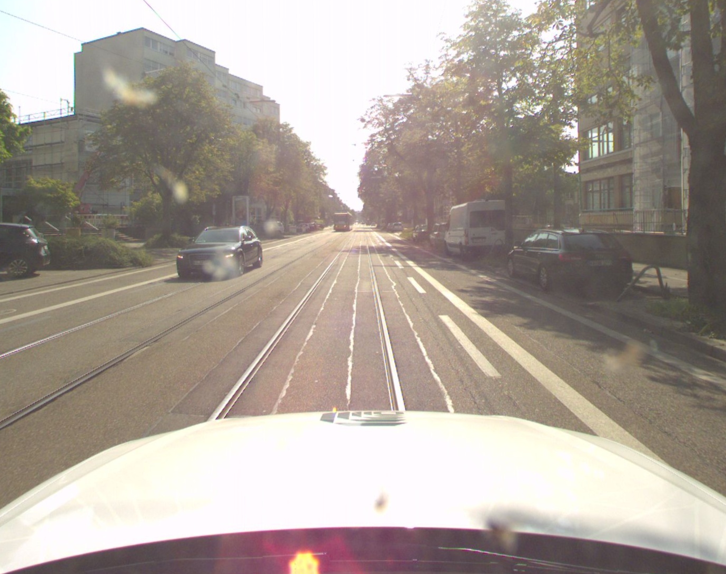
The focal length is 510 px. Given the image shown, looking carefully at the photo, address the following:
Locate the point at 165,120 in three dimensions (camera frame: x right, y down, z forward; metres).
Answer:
(-11.00, -9.10, 27.20)

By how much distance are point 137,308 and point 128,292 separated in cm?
250

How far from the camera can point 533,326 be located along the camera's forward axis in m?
7.58

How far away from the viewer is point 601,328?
25.3ft

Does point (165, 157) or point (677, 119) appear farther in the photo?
point (165, 157)

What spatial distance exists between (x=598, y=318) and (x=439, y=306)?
258 centimetres

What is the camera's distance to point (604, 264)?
11.2 m

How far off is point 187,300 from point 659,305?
8.44 metres

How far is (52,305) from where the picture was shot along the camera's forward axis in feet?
32.6

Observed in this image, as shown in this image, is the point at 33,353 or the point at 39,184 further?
the point at 39,184

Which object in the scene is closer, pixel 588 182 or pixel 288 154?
pixel 588 182

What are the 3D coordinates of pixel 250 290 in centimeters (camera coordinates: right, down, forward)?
(-253, 6, 1146)

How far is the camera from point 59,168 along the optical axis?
48054 mm

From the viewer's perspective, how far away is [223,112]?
99.0 ft

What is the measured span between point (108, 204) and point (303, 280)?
147 ft

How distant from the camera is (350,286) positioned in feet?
39.7

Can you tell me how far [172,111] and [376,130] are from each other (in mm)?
15352

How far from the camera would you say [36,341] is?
6720 millimetres

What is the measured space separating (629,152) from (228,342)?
116 feet

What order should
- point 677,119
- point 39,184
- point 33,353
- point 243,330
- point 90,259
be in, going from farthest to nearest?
point 39,184, point 90,259, point 677,119, point 243,330, point 33,353

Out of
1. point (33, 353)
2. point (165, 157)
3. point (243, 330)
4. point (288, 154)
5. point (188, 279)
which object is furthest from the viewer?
point (288, 154)

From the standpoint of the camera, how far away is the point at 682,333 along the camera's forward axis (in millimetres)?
7067

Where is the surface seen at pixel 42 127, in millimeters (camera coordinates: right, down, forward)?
(-31892, -15645, 48562)
